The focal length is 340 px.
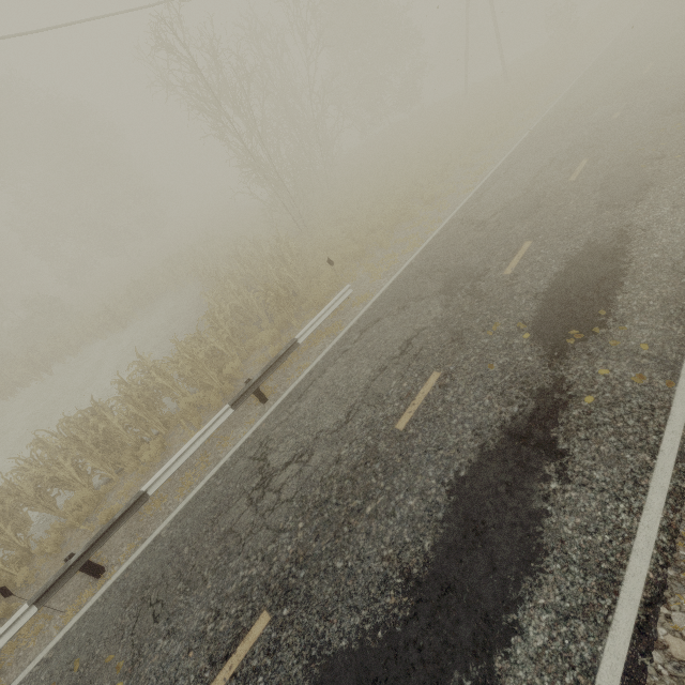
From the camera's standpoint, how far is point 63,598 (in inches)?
290

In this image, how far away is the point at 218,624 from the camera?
5.29m

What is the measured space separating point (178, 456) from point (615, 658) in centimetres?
790

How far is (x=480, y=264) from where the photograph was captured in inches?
377

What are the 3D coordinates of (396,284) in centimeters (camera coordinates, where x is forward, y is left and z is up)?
(1092, -172, 186)

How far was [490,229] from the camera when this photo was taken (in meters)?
10.8

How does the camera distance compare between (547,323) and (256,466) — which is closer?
(547,323)

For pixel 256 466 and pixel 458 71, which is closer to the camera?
pixel 256 466

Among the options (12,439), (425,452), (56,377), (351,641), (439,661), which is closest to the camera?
(439,661)

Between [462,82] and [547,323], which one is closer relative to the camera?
[547,323]

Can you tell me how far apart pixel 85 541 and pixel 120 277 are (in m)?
33.3

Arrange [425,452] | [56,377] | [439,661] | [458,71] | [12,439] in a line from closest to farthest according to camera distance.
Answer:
[439,661] → [425,452] → [12,439] → [56,377] → [458,71]

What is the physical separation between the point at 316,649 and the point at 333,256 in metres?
12.7

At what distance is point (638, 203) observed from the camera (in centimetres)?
866

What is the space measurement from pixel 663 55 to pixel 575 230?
612 inches

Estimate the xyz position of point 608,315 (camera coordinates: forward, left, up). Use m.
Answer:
(6.56, -5.10, 0.52)

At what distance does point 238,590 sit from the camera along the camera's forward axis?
557cm

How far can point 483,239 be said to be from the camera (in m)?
10.5

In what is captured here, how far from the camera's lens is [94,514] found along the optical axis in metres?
9.05
